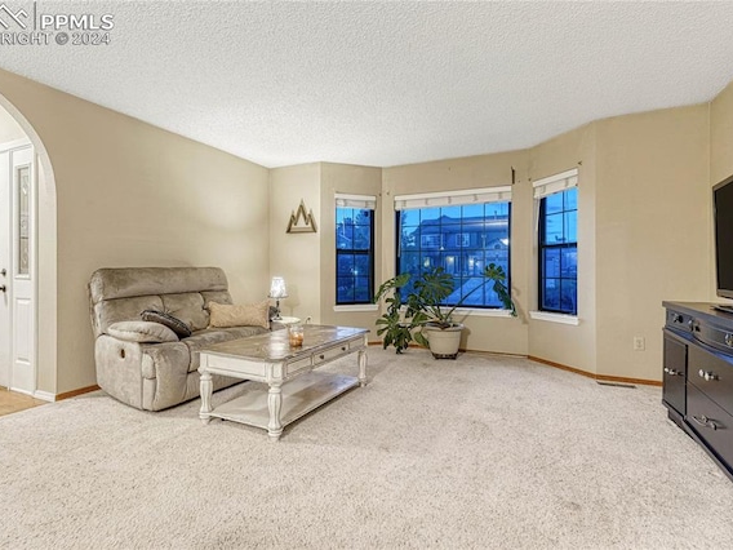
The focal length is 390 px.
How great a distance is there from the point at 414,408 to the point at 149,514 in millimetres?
1826

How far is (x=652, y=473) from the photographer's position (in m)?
2.03

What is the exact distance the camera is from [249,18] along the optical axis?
7.25 ft

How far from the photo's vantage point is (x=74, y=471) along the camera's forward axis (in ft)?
6.55

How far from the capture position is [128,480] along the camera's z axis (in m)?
1.92

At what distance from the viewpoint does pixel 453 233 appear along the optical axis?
5168 millimetres

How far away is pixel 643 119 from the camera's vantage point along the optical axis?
3565 mm

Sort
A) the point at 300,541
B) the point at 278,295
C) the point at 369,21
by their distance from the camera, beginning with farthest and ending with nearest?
the point at 278,295 > the point at 369,21 > the point at 300,541

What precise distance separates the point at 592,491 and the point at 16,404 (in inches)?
157

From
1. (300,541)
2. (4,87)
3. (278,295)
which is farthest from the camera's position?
(278,295)

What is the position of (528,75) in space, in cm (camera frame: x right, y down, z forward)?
(119, -146, 284)

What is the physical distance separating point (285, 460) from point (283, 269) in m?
3.55

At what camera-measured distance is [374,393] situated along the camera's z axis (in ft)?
10.8

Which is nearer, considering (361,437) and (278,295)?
(361,437)

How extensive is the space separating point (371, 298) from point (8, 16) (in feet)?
14.0

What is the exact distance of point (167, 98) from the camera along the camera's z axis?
325 cm

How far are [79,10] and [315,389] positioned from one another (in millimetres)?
2843

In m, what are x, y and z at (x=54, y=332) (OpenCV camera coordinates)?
(-2.49, 0.46, 3.08)

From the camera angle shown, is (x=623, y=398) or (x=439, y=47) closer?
(x=439, y=47)

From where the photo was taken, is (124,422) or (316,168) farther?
(316,168)

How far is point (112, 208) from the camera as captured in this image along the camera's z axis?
347 cm

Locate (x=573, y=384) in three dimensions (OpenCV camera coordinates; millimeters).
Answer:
(1924, 1013, 3606)

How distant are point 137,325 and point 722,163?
15.6 feet
